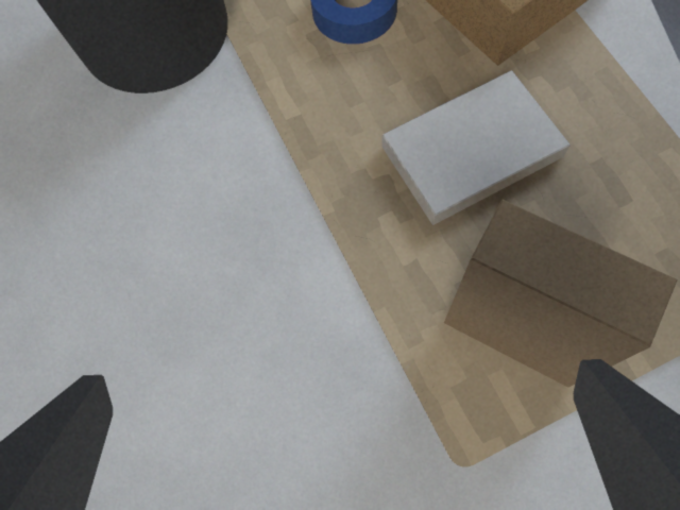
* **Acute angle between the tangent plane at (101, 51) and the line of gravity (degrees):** 1
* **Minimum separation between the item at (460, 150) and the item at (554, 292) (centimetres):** 3.8
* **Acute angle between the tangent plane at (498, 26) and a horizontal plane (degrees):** 90
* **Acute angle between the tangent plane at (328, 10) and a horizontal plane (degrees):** 0
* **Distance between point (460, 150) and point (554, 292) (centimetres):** 15.1
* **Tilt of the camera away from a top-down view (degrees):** 21
